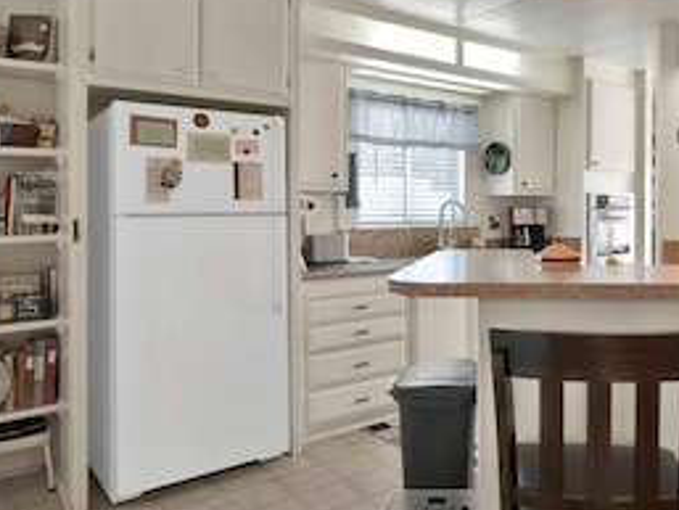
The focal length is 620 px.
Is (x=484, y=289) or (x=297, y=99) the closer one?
(x=484, y=289)

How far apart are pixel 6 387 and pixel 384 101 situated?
265 cm

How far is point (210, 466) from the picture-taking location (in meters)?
3.14

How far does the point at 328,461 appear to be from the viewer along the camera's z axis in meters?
3.26

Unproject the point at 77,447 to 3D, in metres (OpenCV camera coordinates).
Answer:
(-0.99, 0.78, 3.04)

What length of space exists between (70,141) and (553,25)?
268 centimetres

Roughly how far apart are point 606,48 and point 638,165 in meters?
1.06

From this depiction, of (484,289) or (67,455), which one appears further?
(67,455)

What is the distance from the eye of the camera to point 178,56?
3.09 m

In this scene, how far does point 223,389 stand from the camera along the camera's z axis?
3.14 metres

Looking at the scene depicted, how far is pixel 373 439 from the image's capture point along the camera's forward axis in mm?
3477

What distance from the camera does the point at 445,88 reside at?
4.63m

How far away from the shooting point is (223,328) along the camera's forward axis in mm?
3130

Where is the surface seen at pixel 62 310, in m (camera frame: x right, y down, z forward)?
(-1.12, 0.23, 3.25)

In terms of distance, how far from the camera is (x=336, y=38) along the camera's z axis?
144 inches

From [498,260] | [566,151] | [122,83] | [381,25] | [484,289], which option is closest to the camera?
[484,289]

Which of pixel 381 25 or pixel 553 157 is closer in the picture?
pixel 381 25

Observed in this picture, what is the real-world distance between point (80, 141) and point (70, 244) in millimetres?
437

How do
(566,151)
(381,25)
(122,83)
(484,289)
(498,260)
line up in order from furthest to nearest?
1. (566,151)
2. (381,25)
3. (122,83)
4. (498,260)
5. (484,289)

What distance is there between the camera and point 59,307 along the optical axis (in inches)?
129

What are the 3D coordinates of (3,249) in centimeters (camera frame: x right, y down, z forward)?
(-141, -4, 339)

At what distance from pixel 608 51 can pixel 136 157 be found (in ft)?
10.6

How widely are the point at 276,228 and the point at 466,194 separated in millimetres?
2090
